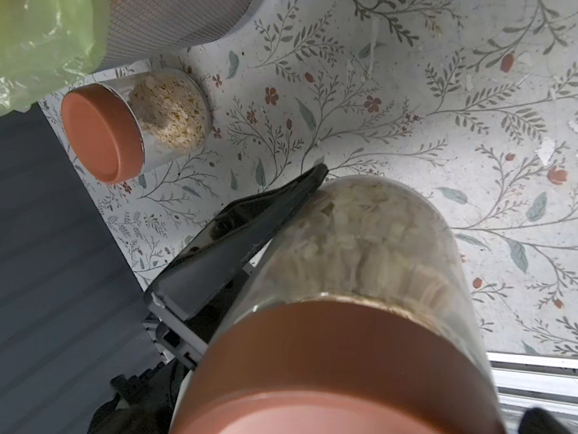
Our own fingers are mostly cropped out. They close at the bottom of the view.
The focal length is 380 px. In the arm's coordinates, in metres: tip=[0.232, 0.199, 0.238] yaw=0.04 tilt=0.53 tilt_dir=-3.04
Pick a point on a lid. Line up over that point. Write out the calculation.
Lid: pixel (104, 136)
Spot straight below the gripper: (340, 430)
Gap right in the picture ≈ -0.306 m
Gap up in the picture ≈ -0.007 m, after correcting for the viewing angle (in raw pixels, the point is above the landing spot)
Picture right, in the arm's axes = (cos(yaw), sin(yaw)) = (cos(0.04), sin(0.04)) = (0.999, 0.040)
Picture up, in the arm's axes = (-sin(yaw), cos(yaw)) = (-0.040, 0.999)
Move = gap right * picture right + gap up * picture up = -0.306 * (0.999, 0.040) + (-0.007) * (-0.040, 0.999) = (-0.305, -0.019) m
New position = tip + move = (0.232, 0.199) + (-0.305, -0.019) = (-0.073, 0.180) m
Length of the move = sqrt((-0.305)^2 + (-0.019)^2) = 0.306 m
Lined up before the move (within 0.02 m)? 0.306 >= 0.02, so no
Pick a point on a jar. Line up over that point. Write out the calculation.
Jar: pixel (137, 119)
Spot straight below the gripper: (340, 430)
Gap right in the picture ≈ -0.294 m
Gap up in the picture ≈ 0.002 m
Picture right, in the arm's axes = (cos(yaw), sin(yaw)) = (cos(0.04), sin(0.04)) = (0.999, 0.040)
Picture up, in the arm's axes = (-sin(yaw), cos(yaw)) = (-0.040, 0.999)
Move = gap right * picture right + gap up * picture up = -0.294 * (0.999, 0.040) + 0.002 * (-0.040, 0.999) = (-0.294, -0.010) m
New position = tip + move = (0.232, 0.199) + (-0.294, -0.010) = (-0.062, 0.189) m
Length of the move = sqrt((-0.294)^2 + (-0.010)^2) = 0.294 m
Lined up before the move (within 0.02 m)? 0.294 >= 0.02, so no
